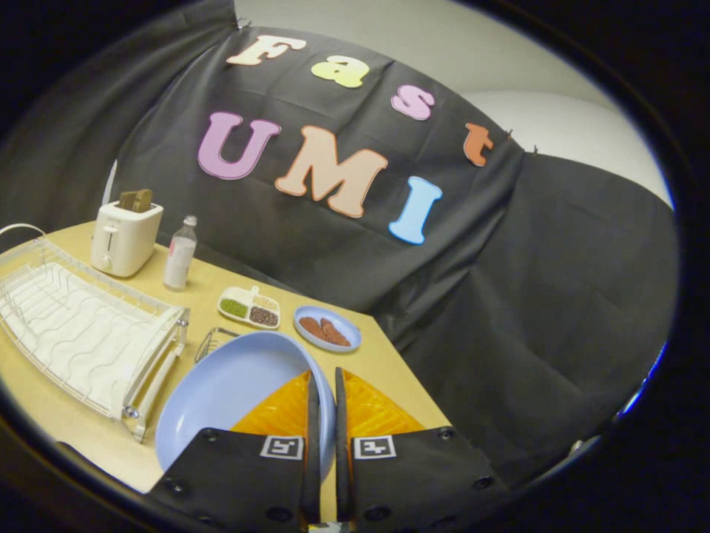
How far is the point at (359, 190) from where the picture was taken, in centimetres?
89.2 cm
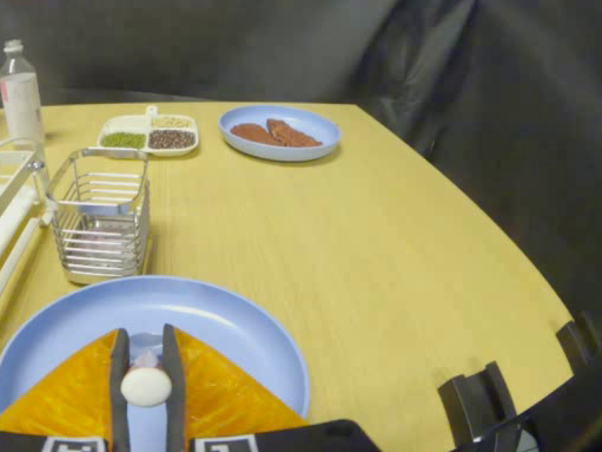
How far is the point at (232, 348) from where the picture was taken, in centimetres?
26.9 cm
